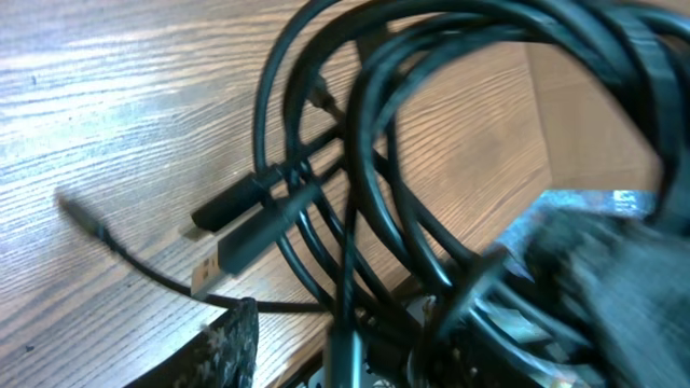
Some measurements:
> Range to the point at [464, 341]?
7.1 centimetres
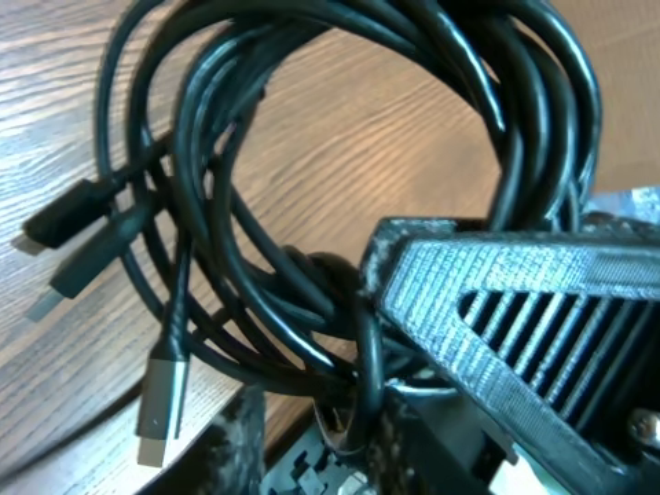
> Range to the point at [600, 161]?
68.5 centimetres
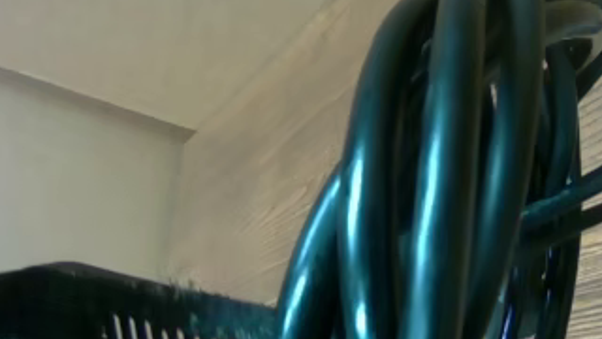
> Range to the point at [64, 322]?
17.9 centimetres
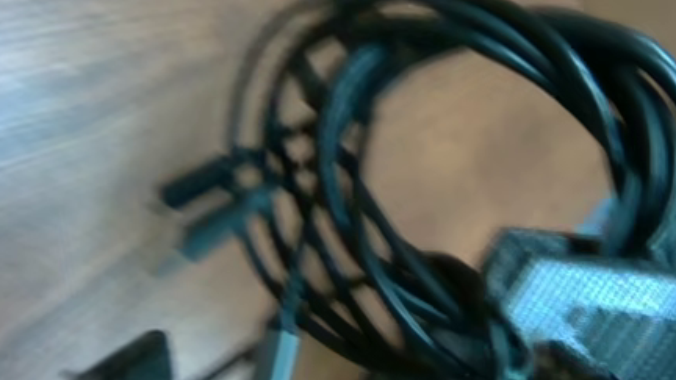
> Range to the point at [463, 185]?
52.9 centimetres
